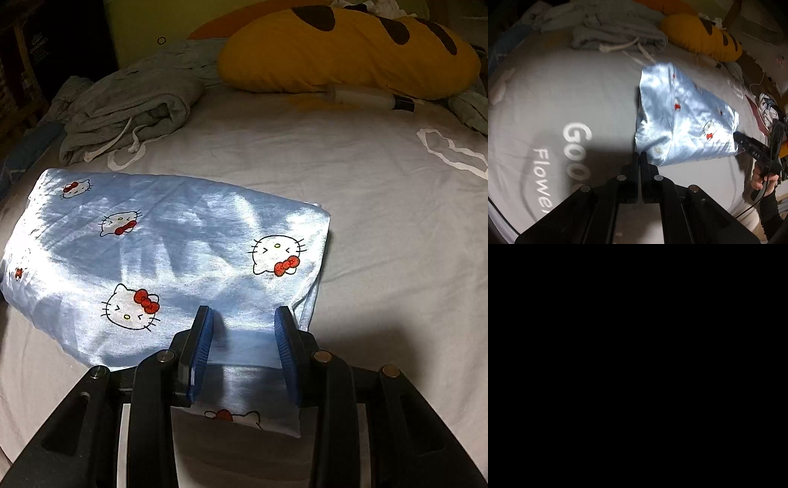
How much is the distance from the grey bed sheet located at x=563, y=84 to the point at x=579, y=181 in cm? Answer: 15.8 centimetres
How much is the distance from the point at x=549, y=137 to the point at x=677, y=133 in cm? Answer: 16.3 centimetres
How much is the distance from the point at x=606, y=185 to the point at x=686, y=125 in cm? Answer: 12.0 centimetres
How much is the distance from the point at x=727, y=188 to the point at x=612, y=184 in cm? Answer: 23.5 centimetres
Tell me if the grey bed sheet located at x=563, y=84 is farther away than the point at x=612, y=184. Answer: yes
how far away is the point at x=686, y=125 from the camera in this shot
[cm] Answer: 14.2 centimetres
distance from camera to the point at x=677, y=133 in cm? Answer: 13.8 centimetres
